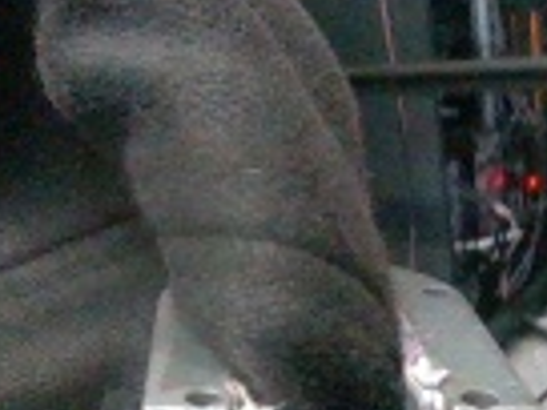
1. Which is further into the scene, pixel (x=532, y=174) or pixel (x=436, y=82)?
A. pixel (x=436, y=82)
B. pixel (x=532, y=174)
B
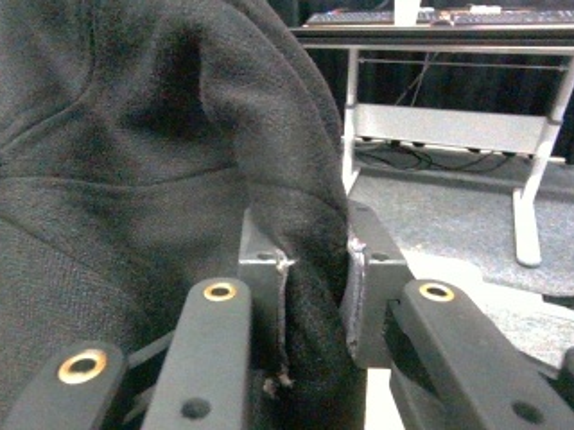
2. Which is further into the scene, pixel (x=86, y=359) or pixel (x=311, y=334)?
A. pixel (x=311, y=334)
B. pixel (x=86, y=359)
A
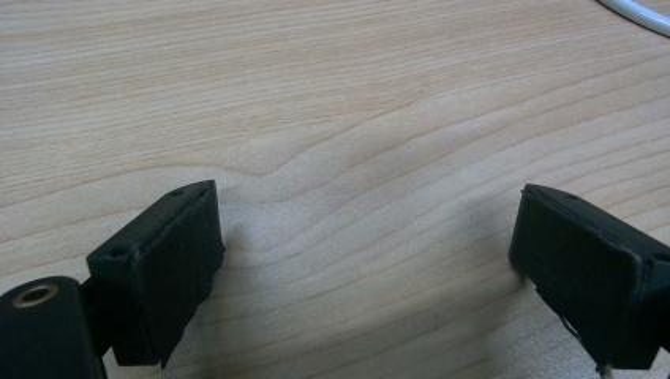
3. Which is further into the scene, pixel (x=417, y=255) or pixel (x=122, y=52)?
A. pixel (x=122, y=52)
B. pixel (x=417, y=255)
A
